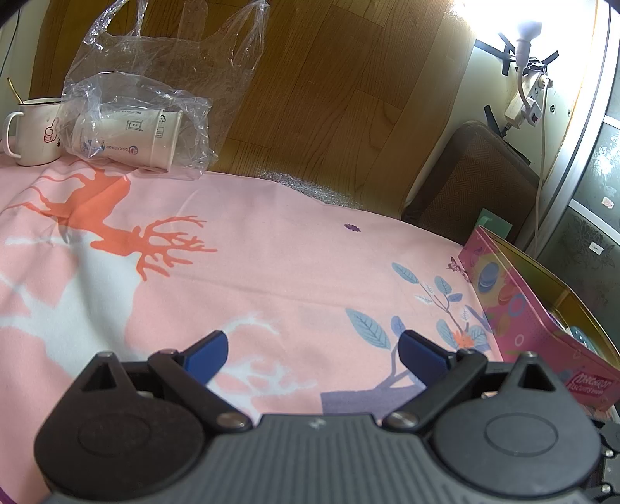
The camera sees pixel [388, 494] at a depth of 3.9 centimeters.
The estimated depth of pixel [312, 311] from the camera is 21.2 centimeters.
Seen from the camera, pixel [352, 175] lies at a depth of 48.6 centimeters.
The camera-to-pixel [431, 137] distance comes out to 45.2 centimeters.
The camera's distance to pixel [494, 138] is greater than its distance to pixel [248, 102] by 8.9 centimeters.
